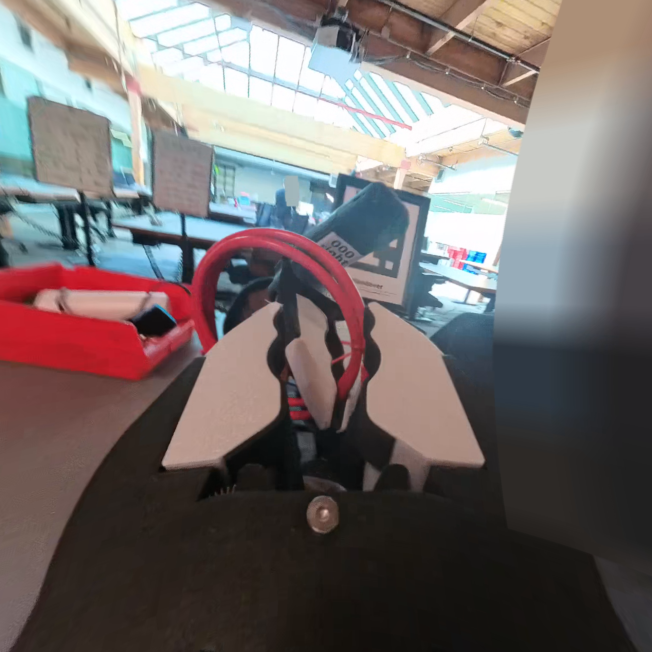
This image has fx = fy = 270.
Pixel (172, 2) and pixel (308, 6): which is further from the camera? pixel (172, 2)
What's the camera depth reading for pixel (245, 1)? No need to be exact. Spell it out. three hundred two centimetres
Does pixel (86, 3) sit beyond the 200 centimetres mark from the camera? yes
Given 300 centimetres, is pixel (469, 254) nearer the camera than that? no
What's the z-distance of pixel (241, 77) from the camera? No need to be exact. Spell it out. four hundred ninety-six centimetres
